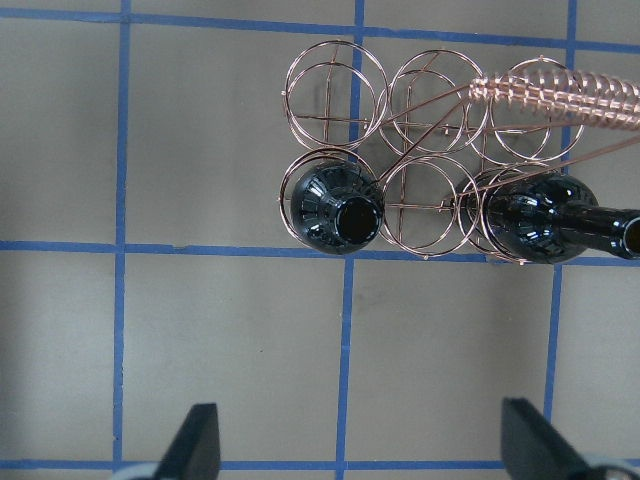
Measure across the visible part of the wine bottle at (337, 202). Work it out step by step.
Physical size ≈ 6.8 cm
Opposite edges: (337, 161), (337, 253)
Apparent size = 253 - 161 = 92 px
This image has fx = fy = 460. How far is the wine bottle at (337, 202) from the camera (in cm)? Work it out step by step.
Depth = focal length · physical size / apparent size = 460 · 6.8 / 92 = 34.0 cm
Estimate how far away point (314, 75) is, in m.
0.488
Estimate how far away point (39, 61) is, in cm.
46.8
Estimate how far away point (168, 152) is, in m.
0.483
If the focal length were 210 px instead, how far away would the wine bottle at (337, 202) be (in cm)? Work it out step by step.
Depth = focal length · physical size / apparent size = 210 · 6.8 / 92 = 15.5 cm
